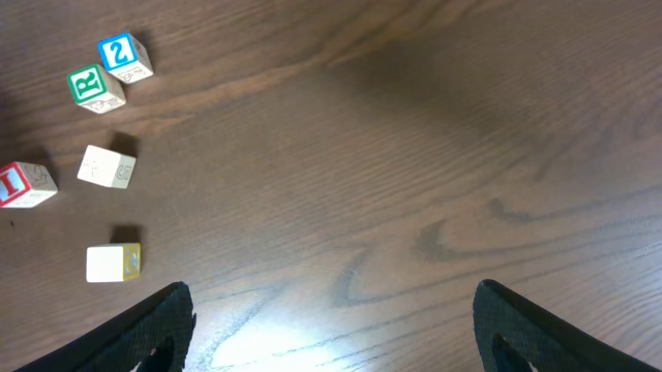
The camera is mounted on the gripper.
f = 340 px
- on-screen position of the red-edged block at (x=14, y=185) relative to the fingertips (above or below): Above
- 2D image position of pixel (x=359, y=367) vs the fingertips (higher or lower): Lower
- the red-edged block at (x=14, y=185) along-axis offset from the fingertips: 186 millimetres
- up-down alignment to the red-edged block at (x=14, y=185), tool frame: Down: 48 millimetres
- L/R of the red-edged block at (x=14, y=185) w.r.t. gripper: Left
